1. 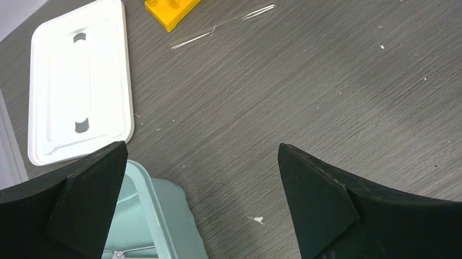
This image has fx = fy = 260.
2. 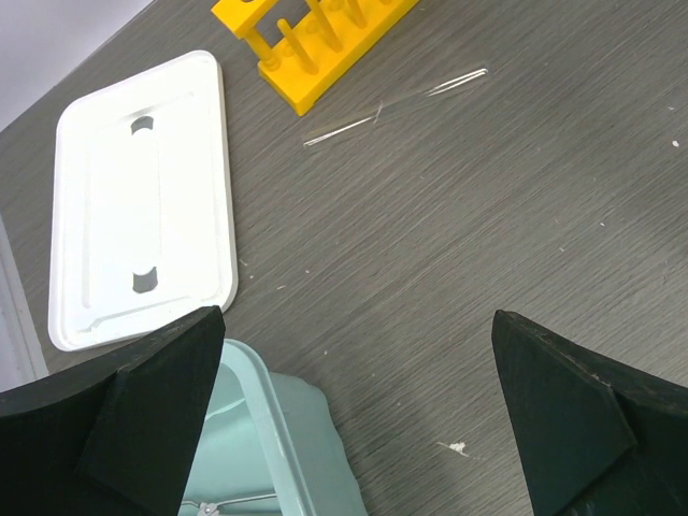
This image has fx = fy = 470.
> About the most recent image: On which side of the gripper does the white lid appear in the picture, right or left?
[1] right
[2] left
2
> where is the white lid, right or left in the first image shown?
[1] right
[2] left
2
